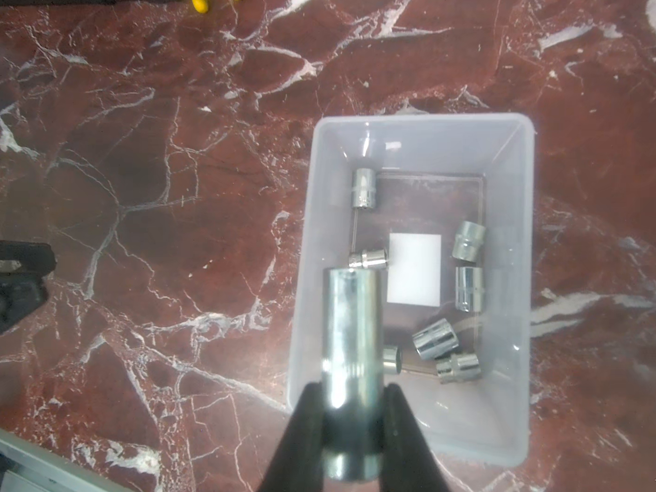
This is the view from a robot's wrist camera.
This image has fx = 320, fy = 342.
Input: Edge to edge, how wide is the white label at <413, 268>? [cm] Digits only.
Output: 3.6
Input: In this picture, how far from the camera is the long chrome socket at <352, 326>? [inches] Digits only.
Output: 3.2
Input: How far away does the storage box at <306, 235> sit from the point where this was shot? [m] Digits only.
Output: 0.165
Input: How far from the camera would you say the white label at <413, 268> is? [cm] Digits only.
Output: 22.0
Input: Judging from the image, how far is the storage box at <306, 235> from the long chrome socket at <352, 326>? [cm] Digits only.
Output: 8.9
